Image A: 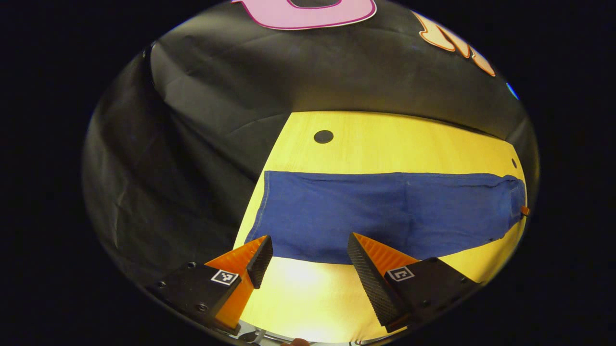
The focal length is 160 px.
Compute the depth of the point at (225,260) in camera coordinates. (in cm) 8.2 cm.
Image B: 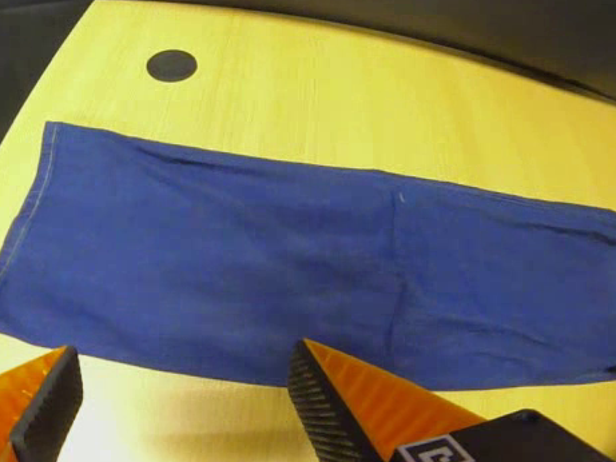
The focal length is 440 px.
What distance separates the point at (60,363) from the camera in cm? 11.3 cm.
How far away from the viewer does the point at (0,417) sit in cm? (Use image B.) 7.7 cm.
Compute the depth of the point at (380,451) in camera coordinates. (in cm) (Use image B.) 8.6 cm.
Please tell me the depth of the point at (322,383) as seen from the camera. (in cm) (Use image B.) 12.1 cm.
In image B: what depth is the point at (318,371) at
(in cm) 12.9 cm.
